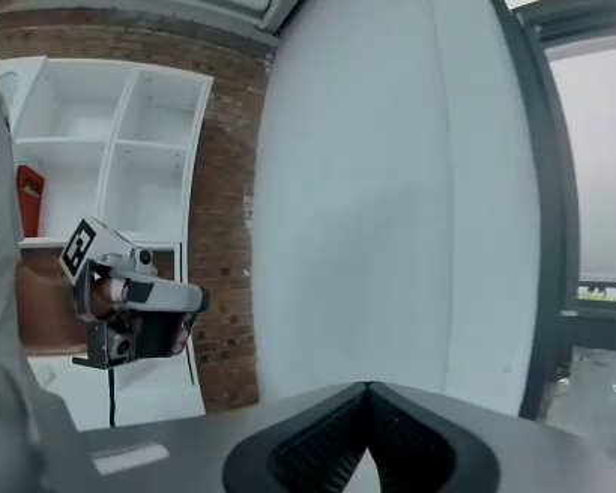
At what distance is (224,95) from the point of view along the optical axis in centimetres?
114.6

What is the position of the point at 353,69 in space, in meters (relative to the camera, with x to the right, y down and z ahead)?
(0.093, -0.474, 0.527)

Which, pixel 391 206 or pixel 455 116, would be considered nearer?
pixel 455 116

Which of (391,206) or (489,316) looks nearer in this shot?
(489,316)

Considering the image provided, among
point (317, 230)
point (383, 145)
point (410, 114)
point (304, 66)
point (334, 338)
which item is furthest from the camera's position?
point (304, 66)

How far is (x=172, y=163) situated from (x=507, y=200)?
1071mm

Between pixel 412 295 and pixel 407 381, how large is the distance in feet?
0.524

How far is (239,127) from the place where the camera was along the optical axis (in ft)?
3.892

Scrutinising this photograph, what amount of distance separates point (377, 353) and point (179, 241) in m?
0.712

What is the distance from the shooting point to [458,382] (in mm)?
235

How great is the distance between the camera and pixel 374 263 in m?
0.422

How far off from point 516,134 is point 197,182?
1.197 metres

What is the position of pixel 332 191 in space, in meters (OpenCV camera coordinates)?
(0.058, -0.137, 0.565)

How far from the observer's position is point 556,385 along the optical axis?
0.261 m

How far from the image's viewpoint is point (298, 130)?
30.84 inches

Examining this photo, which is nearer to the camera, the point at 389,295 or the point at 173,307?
the point at 173,307

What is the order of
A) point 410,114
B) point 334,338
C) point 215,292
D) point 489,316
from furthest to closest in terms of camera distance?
point 215,292
point 334,338
point 410,114
point 489,316

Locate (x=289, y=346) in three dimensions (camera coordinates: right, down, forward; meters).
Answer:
(-0.078, 0.350, 0.774)

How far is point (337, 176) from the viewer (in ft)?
1.806

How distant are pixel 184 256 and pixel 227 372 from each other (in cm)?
67.1

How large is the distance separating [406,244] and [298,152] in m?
0.553

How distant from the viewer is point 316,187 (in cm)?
63.8

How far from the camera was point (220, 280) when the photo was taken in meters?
1.119
